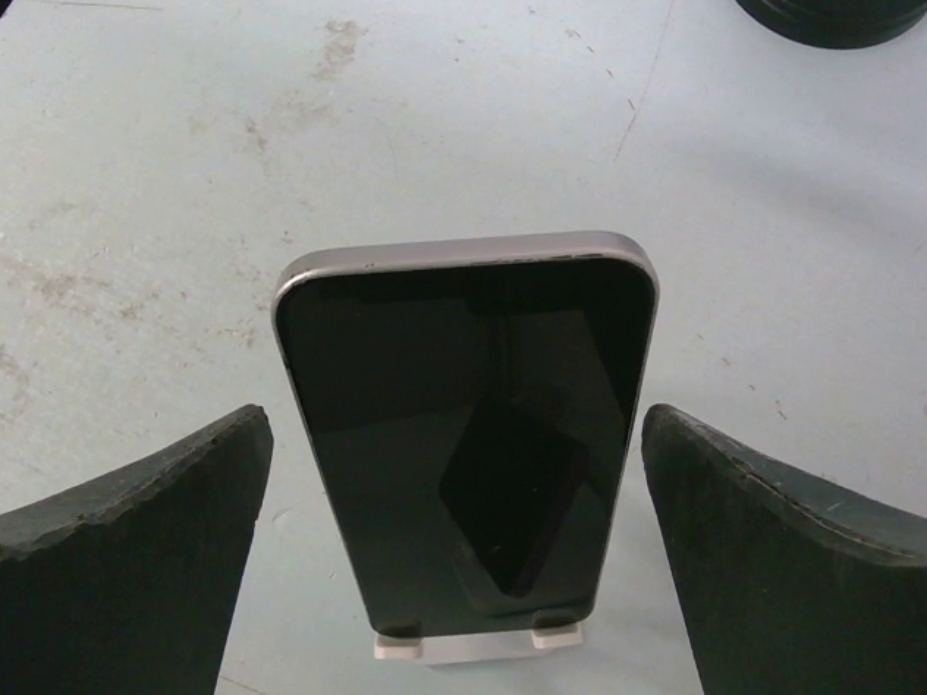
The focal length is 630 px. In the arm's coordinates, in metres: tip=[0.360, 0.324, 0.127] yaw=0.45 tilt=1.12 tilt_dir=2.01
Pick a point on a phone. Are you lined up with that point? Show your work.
Phone: pixel (465, 343)
Going straight down, the gripper lands at: (452, 419)
Error right in the picture ≈ 0.003 m
Error up in the picture ≈ 0.010 m
Picture right, in the arm's axes = (cos(yaw), sin(yaw)) = (cos(0.45), sin(0.45)) = (0.900, 0.435)
Picture up, in the arm's axes = (-sin(yaw), cos(yaw)) = (-0.435, 0.900)
Move = error right × picture right + error up × picture up = 0.003 × (0.900, 0.435) + 0.010 × (-0.435, 0.900) = (-0.002, 0.010) m
Target = tip + move = (0.360, 0.324) + (-0.002, 0.010) = (0.358, 0.334) m
Distance to move = √((-0.002)² + 0.010²) = 0.010 m
Lined up (within 0.02 m)? 0.010 < 0.02, so yes
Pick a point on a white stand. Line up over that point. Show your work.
White stand: pixel (470, 650)
Going straight down, the gripper lands at: (452, 419)
Error right in the picture ≈ 0.005 m
Error up in the picture ≈ -0.075 m
Picture right, in the arm's axes = (cos(yaw), sin(yaw)) = (cos(0.45), sin(0.45)) = (0.900, 0.435)
Picture up, in the arm's axes = (-sin(yaw), cos(yaw)) = (-0.435, 0.900)
Move = error right × picture right + error up × picture up = 0.005 × (0.900, 0.435) + (-0.075) × (-0.435, 0.900) = (0.037, -0.065) m
Target = tip + move = (0.360, 0.324) + (0.037, -0.065) = (0.397, 0.259) m
Distance to move = √(0.037² + (-0.065)²) = 0.075 m
Lined up before the move (within 0.02 m)? 0.075 ≥ 0.02, so no
